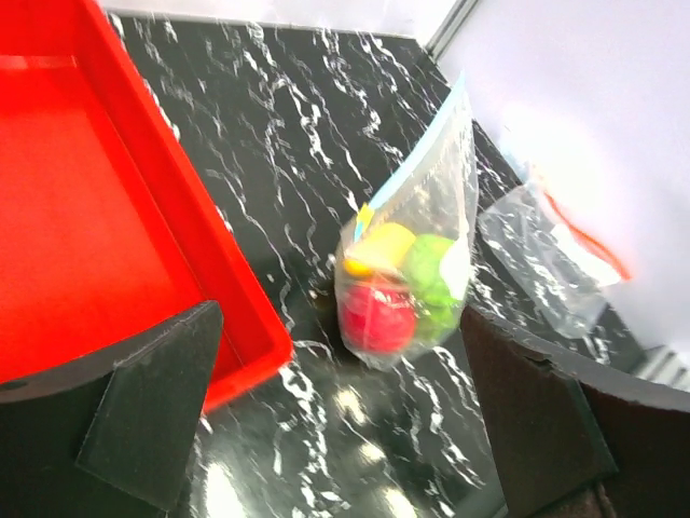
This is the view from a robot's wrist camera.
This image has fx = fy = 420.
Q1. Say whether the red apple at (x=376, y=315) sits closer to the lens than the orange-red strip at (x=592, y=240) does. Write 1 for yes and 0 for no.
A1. 1

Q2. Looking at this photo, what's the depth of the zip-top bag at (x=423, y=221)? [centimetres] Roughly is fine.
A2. Estimated at 37 cm.

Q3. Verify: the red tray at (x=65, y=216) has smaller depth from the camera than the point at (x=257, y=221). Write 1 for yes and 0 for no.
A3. 1

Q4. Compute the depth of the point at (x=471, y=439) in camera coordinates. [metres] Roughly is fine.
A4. The camera is 0.45 m from the point at (x=471, y=439).

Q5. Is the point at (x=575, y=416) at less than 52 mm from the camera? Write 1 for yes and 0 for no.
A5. 0

